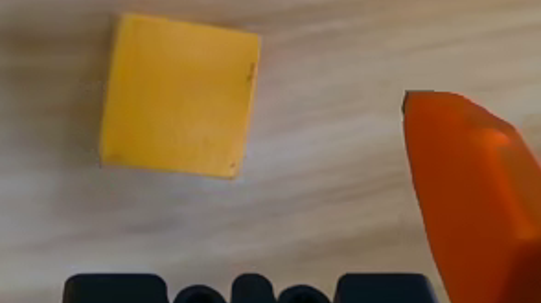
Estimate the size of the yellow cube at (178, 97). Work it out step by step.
Physical size ≈ 3.9 cm
Edges: (168, 170), (190, 24)
Size in the image = √((190 − 168)² + (170 − 24)²) = 148 px
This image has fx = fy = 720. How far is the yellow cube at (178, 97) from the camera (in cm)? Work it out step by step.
Depth = focal length × physical size / size in the image = 720 × 3.9 / 148 = 19.0 cm
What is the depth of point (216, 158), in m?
0.194
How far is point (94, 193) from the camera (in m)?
0.231
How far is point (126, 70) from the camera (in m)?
0.188
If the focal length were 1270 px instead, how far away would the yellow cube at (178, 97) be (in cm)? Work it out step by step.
Depth = focal length × physical size / size in the image = 1270 × 3.9 / 148 = 33.5 cm
